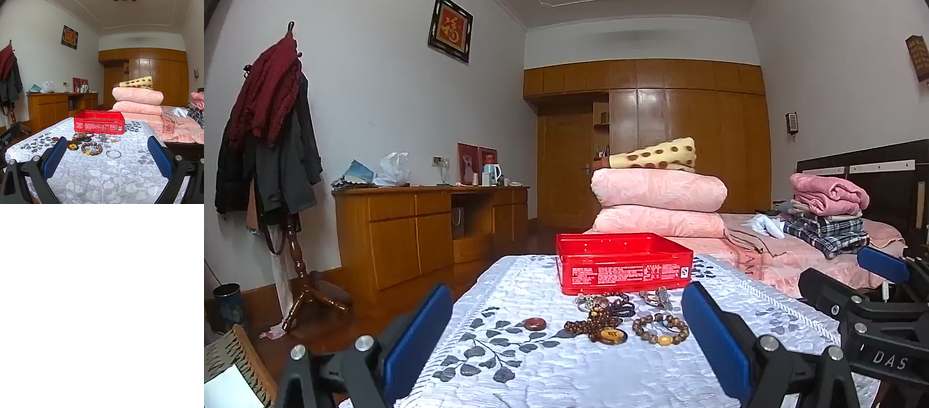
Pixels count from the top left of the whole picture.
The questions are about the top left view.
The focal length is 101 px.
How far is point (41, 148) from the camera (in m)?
0.277
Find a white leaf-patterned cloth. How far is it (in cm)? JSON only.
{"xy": [107, 177], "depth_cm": 19.4}
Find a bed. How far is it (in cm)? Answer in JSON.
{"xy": [189, 127], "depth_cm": 75.9}
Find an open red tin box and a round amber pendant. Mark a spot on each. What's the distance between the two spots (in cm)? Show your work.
Open red tin box: at (99, 122), depth ~ 45.7 cm
Round amber pendant: at (73, 146), depth ~ 31.9 cm
Gap across the image ~ 10.9 cm
Depth gap = 45.7 - 31.9 = 13.8 cm
Straight-line distance = sqrt(gap across the image**2 + depth gap**2) = sqrt(10.9**2 + 13.8**2) = 17.6 cm
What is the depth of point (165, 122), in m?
0.880
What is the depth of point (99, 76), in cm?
422.4
